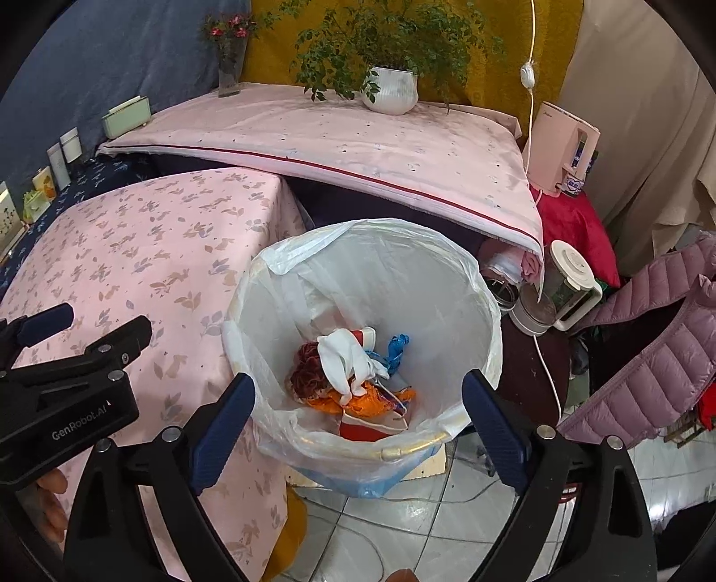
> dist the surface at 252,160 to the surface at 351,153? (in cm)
Roughly 17.4 centimeters.
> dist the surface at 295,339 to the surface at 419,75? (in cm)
Roughly 60.0 centimeters.
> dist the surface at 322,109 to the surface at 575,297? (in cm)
Roughly 79.5 centimeters.
